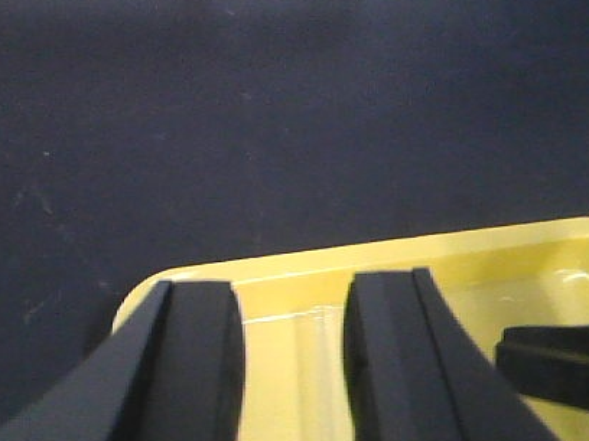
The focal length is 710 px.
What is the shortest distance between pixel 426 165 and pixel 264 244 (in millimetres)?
137

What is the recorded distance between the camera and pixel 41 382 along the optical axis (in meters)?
0.364

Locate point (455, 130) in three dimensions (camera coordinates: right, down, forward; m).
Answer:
(0.117, -0.066, 0.516)

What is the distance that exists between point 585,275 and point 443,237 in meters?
0.117

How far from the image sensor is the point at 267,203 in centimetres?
44.5

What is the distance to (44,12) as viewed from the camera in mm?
478

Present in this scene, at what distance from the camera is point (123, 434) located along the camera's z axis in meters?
0.080

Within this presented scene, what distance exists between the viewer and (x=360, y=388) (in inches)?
3.87

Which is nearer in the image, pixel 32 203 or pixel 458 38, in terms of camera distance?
pixel 32 203

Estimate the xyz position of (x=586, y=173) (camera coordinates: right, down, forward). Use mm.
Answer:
(215, -35, 527)

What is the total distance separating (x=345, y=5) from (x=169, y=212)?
0.241 meters

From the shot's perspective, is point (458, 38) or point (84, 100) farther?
point (458, 38)

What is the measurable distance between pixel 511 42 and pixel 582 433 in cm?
31.1

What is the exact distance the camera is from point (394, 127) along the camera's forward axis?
503 mm

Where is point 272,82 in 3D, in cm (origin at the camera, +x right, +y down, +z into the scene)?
(-1.6, -9.8, 49.7)

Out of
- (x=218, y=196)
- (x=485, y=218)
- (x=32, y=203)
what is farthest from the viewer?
(x=485, y=218)

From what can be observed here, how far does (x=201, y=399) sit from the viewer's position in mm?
91

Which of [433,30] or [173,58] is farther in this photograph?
[433,30]

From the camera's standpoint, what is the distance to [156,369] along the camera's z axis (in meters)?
0.096

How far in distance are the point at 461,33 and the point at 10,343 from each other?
40.6cm

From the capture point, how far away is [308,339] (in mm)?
405

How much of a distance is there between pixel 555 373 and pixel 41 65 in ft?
1.157

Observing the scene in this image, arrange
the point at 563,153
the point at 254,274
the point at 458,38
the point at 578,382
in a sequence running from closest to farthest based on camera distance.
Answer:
the point at 578,382, the point at 254,274, the point at 563,153, the point at 458,38
